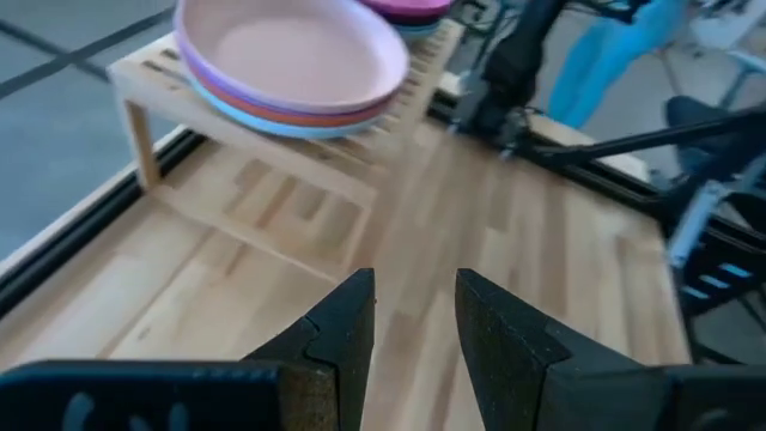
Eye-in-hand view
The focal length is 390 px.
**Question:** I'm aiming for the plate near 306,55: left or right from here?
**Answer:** Left.

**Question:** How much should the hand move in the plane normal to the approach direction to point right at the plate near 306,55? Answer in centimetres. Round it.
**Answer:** 9 cm left / 8 cm up.

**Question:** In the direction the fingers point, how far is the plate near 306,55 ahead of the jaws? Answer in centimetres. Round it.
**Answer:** Around 30 cm.

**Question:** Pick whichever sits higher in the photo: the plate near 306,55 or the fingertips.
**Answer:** The plate near 306,55.

